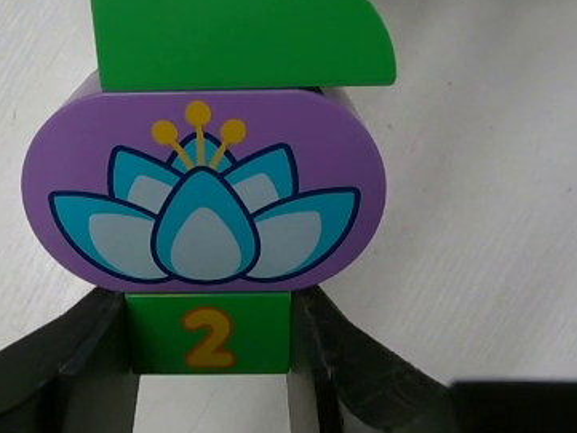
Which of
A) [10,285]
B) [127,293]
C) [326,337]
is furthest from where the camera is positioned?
[10,285]

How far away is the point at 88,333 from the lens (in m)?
0.100

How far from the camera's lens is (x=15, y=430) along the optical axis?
0.063 m

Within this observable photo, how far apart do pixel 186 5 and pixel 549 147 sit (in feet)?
0.916

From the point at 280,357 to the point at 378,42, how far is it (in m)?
0.066

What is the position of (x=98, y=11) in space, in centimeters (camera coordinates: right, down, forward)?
(-3.0, -3.2, 9.6)

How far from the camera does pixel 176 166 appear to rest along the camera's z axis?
106 mm

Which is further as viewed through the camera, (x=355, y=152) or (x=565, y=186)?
(x=565, y=186)

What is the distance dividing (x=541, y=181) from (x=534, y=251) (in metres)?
0.036

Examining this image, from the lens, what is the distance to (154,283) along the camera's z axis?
11.7cm

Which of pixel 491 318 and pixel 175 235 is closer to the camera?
pixel 175 235

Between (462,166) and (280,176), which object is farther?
(462,166)

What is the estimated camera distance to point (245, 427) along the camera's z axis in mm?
318

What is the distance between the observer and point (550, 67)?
13.16 inches

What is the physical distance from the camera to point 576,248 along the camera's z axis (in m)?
0.330

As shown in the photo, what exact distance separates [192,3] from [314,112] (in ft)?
0.085

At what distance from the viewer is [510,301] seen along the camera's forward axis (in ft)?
1.074

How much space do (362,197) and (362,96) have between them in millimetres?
227

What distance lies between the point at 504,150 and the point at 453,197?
0.036m

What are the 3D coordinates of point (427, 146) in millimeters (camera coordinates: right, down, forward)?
(71, -36, 329)

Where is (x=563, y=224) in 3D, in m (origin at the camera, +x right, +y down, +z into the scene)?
(0.139, 0.004, 0.331)

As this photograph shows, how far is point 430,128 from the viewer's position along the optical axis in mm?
330

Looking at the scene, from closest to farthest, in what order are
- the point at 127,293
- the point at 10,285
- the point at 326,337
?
the point at 326,337 < the point at 127,293 < the point at 10,285
